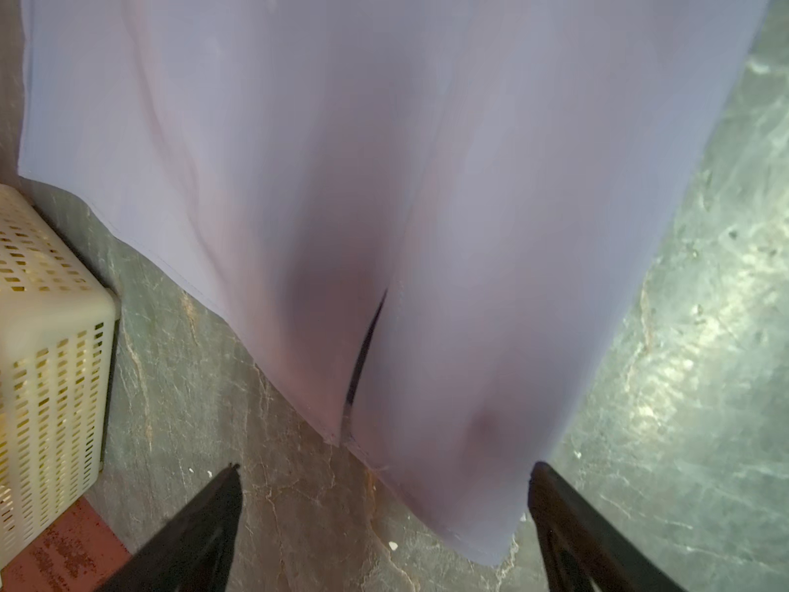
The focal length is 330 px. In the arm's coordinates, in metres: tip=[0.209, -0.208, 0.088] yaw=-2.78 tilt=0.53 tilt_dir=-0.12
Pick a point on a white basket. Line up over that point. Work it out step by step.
White basket: pixel (22, 311)
Where the gripper would land: (461, 368)
Gap right in the image: about -0.302 m
Gap up in the image: about 0.005 m
Image right, in the arm's axes = (cos(yaw), sin(yaw)) = (cos(-2.78), sin(-2.78)) = (-0.935, -0.354)
Image up, in the arm's axes = (-sin(yaw), cos(yaw)) = (0.354, -0.935)
Move = gap right * image right + gap up * image up = -0.302 * (-0.935, -0.354) + 0.005 * (0.354, -0.935) = (0.284, 0.102) m
Goal = tip + move = (0.209, -0.208) + (0.284, 0.102) = (0.493, -0.106) m
Length of the move = sqrt(0.284^2 + 0.102^2) = 0.302 m
Lined up before moving (within 0.02 m)? 0.302 >= 0.02, so no
